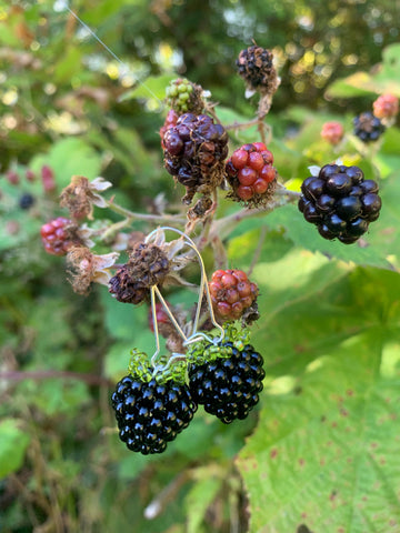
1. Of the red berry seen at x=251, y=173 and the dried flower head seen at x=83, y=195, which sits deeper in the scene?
the dried flower head
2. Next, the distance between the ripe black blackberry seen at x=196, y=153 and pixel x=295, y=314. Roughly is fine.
11cm
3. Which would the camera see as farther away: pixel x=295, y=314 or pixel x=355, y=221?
pixel x=295, y=314
